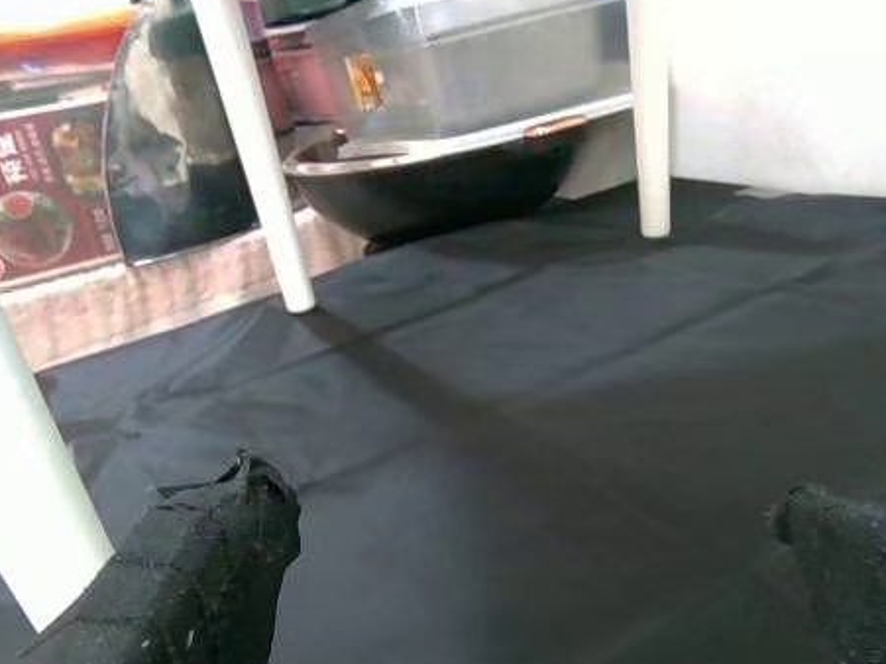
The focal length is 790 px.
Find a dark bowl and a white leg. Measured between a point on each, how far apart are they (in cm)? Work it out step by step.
Dark bowl: pixel (362, 205), depth ≈ 82.0 cm
White leg: pixel (248, 105), depth ≈ 60.0 cm
Offset in the image plane ≈ 5.4 cm
Depth offset = 82.0 − 60.0 = 22.0 cm
Distance = √(offset in the image plane² + depth offset²) = √(5.4² + 22.0²) = 22.7 cm
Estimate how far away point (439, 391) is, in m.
0.488
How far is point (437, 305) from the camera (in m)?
0.625
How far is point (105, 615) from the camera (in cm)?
6.6
